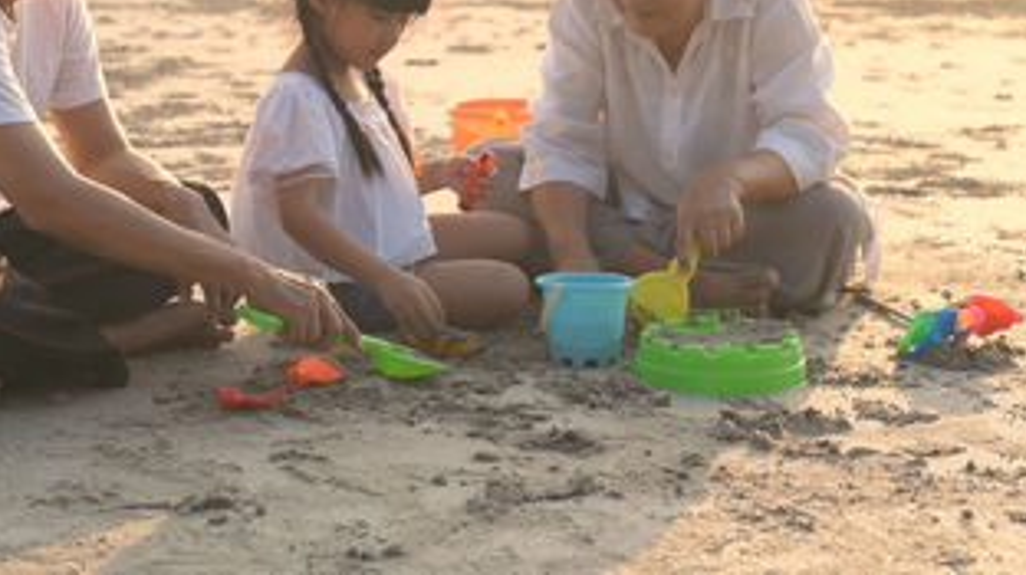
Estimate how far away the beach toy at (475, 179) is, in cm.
410.9
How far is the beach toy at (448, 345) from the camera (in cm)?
371.7
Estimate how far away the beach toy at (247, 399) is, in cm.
333.6
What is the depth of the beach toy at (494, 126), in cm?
502.0
